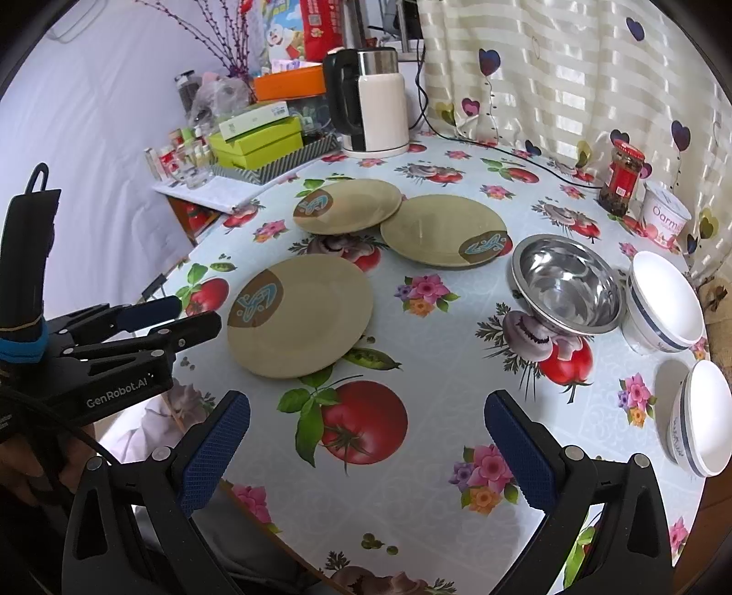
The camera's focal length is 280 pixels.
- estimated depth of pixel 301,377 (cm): 23.0
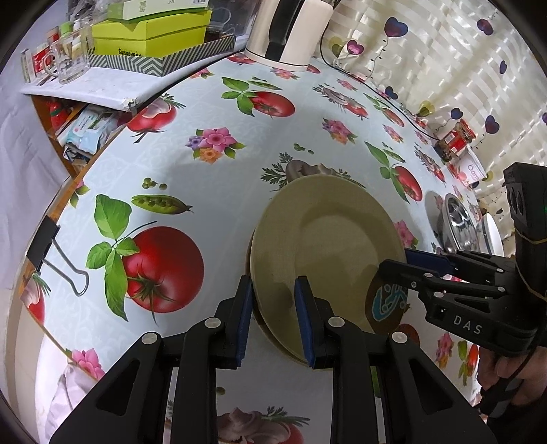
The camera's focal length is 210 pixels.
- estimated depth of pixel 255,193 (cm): 18.8
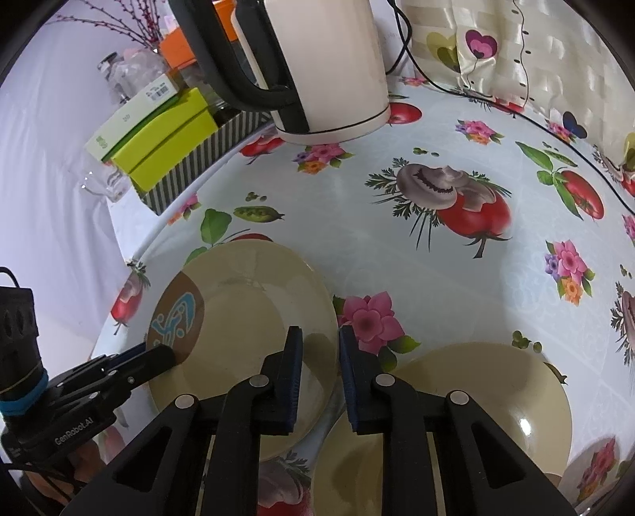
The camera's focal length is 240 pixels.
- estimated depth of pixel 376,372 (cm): 8.5
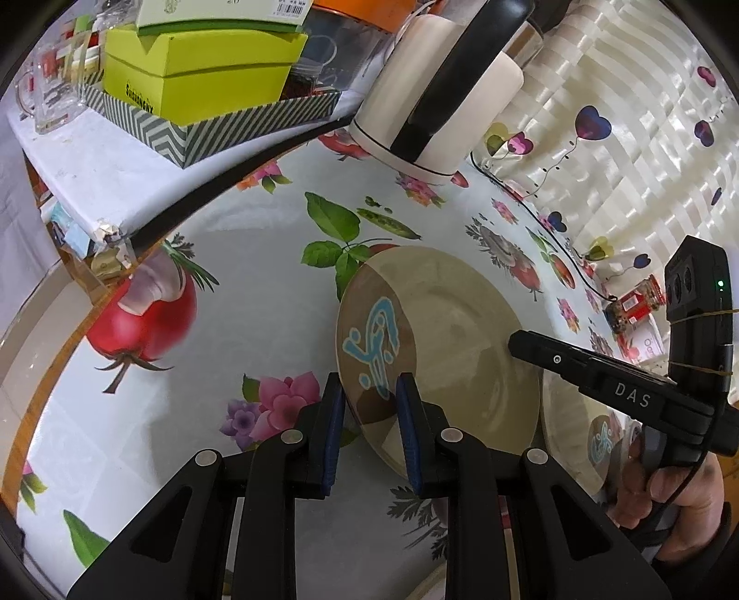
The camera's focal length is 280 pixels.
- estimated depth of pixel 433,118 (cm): 18.7
